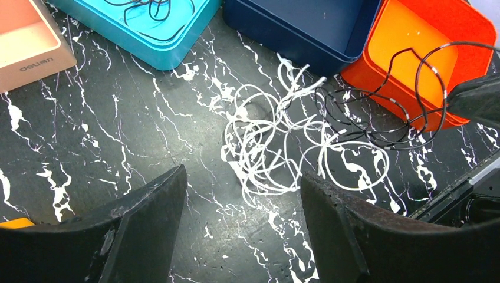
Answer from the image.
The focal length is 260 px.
Q: What is the lateral distance, with direction, from the gripper tips to the dark blue tray at column 316, row 23?
A: Probably 10.8 cm to the right.
Q: Tell me whether the jaws would still fall short of the dark blue tray at column 316, row 23 once pushed 71 cm along their axis. Reply YES or NO.
A: NO.
Q: I need to line up with the light blue tray at column 162, row 53. How far sideways?
A: From here, 8.6 cm to the left.
